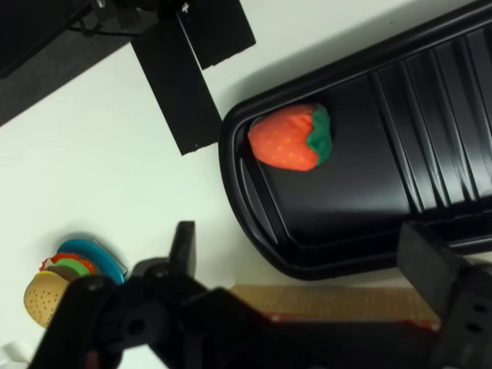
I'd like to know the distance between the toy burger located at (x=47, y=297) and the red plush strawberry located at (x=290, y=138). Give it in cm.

Around 29.8 cm.

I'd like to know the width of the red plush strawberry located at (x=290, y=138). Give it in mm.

Just about 56 mm.

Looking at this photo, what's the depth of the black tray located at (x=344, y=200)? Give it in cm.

I'd say 29.9 cm.

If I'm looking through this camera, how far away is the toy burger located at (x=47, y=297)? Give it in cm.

Roughly 38.2 cm.

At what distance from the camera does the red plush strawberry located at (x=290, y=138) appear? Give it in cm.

24.7 cm or so.

